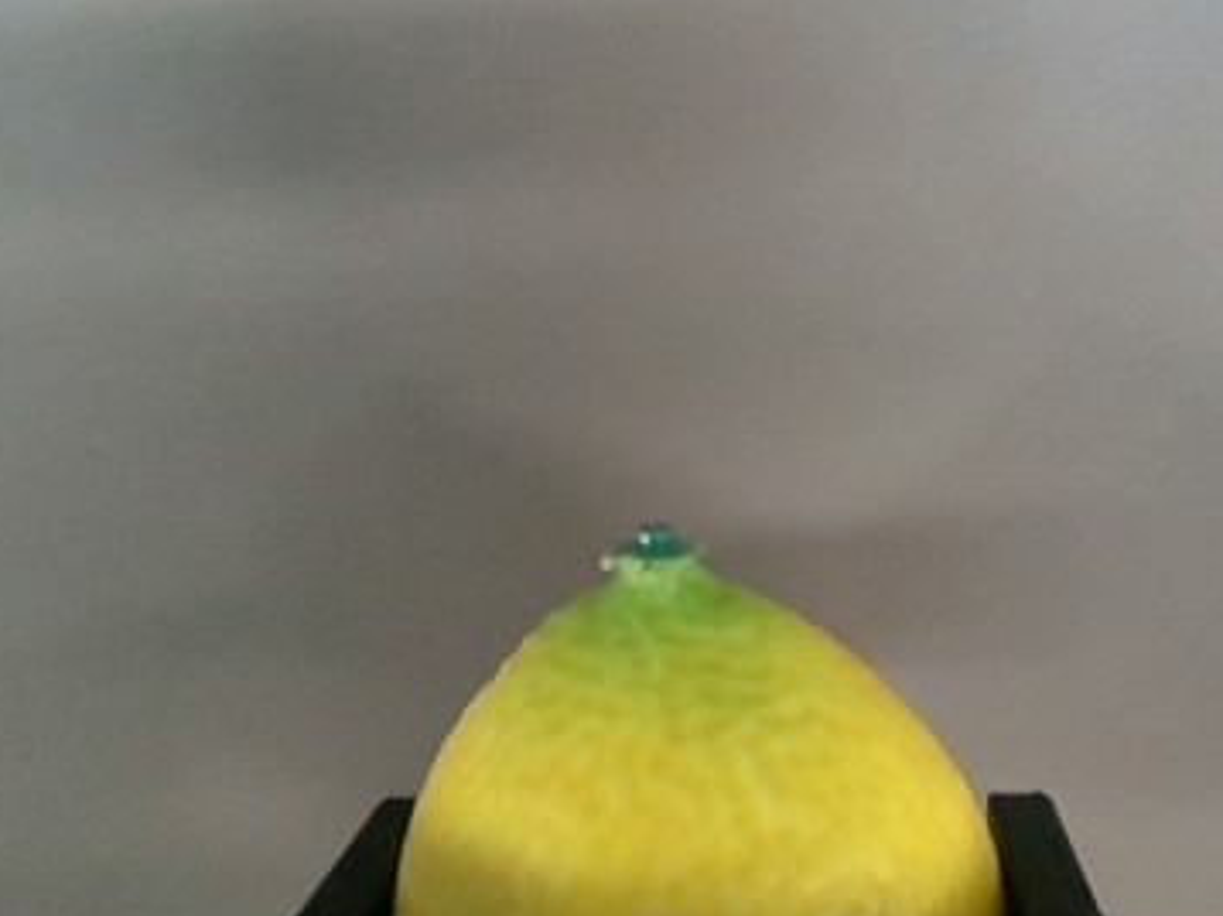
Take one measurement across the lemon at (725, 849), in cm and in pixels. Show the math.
True size: about 5.7 cm
Endpoints: (404, 849), (992, 849)
Apparent size = 992 - 404 = 588 px
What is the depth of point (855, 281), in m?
0.197
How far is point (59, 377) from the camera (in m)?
0.202
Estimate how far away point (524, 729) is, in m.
0.126
